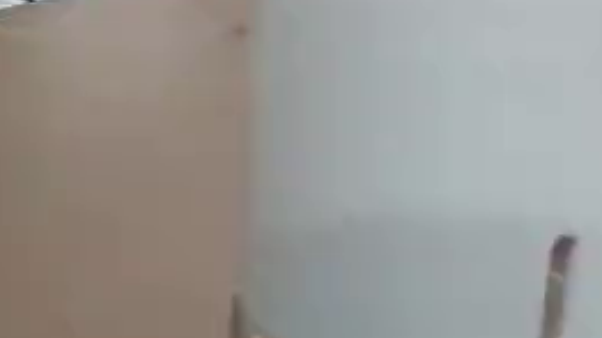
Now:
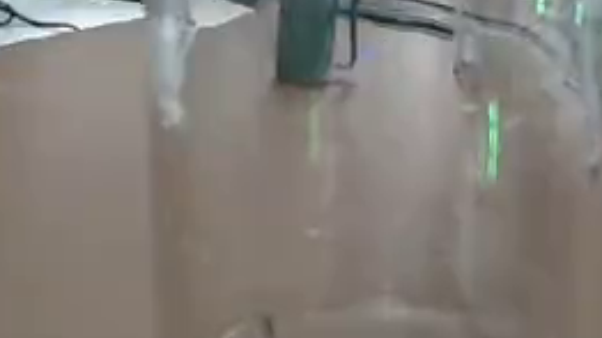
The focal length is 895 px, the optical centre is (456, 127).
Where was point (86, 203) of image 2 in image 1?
[167, 145]
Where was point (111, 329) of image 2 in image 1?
[218, 253]
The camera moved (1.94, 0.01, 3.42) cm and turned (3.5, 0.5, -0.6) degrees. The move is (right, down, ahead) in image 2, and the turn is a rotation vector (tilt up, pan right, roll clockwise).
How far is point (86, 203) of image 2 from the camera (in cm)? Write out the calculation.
Match in image 1: (167, 145)
Lens distortion: small
Without the rotation = (167, 145) rotated by (-3.5, -0.5, 0.6) degrees = (157, 197)
Parallax in x = 157 − 86 = 71 px
Pixels from centre = 157 − 456 = -299 px
Depth = (focal length × move right − pixels from centre × move ahead) / parallax = (895 × 1.94 − (-299) × 3.42) / 71 = (1736.3 − (-1022.58)) / 71 = 2758.88 / 71 = 38.9 cm
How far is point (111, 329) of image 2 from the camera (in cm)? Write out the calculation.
Match in image 1: (218, 253)
Lens distortion: small
Without the rotation = (218, 253) rotated by (-3.5, -0.5, 0.6) degrees = (205, 307)
Parallax in x = 205 − 111 = 94 px
Pixels from centre = 205 − 456 = -251 px
Depth = (focal length × move right − pixels from centre × move ahead) / parallax = (895 × 1.94 − (-251) × 3.42) / 94 = (1736.3 − (-858.42)) / 94 = 2594.72 / 94 = 27.6 cm
